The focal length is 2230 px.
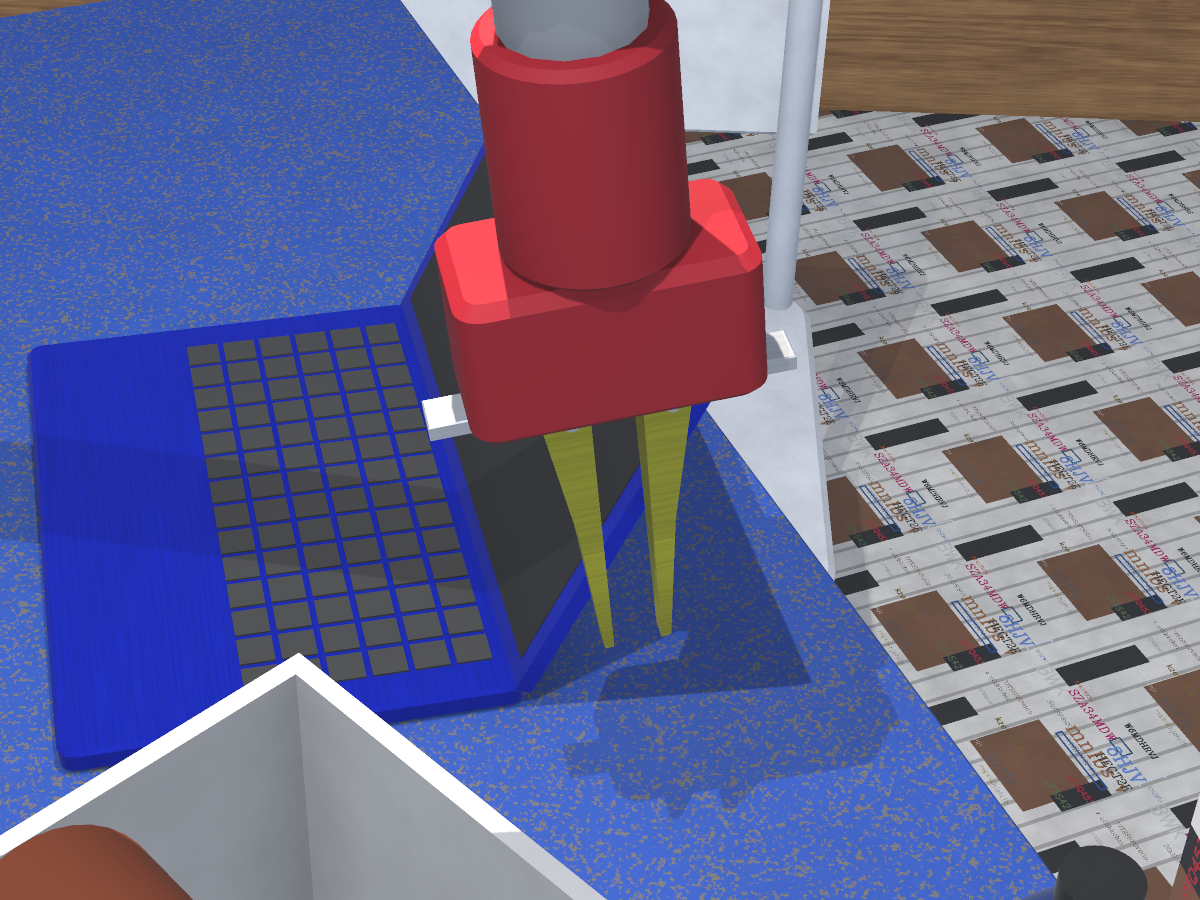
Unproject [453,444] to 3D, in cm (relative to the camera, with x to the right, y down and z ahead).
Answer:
(-7.3, -0.3, 111.3)

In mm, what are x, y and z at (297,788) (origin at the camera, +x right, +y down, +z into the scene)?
(-109, 122, 804)

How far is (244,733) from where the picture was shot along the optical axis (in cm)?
76.6

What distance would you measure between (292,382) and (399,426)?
6.8 centimetres

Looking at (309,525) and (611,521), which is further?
(309,525)

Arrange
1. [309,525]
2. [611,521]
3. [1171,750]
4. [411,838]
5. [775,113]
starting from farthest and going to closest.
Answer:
[1171,750], [775,113], [309,525], [611,521], [411,838]

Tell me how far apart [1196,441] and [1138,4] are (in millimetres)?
764

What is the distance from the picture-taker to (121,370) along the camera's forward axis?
1.16 m

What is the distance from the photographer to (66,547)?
41.53 inches

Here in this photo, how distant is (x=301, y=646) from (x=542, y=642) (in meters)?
0.11

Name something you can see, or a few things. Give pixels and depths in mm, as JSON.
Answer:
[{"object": "laptop", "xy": [297, 520], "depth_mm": 1075}]

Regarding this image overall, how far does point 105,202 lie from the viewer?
131.0 cm

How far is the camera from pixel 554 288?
0.69 m

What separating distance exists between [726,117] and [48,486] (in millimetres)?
943

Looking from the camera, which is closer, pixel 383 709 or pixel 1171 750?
pixel 383 709

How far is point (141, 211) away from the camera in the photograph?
51.31 inches

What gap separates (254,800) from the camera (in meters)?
0.79

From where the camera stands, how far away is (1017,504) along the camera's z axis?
8.282 feet
